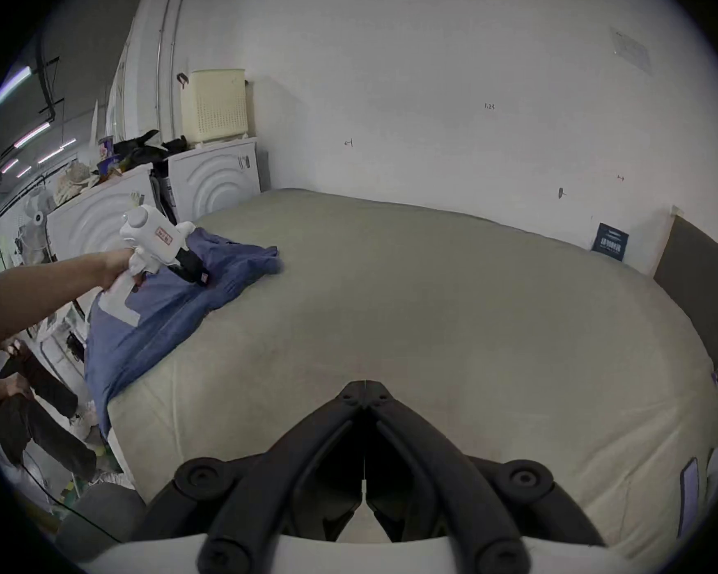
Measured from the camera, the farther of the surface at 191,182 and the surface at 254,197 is the surface at 254,197.
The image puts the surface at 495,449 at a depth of 18.5 centimetres.
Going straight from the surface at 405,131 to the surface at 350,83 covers 37.8 centimetres.
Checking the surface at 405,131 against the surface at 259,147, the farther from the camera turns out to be the surface at 259,147.
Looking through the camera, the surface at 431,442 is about 6.2 centimetres away.
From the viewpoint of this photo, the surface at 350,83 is 82.1 centimetres away.
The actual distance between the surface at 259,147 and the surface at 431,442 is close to 171.1 centimetres.
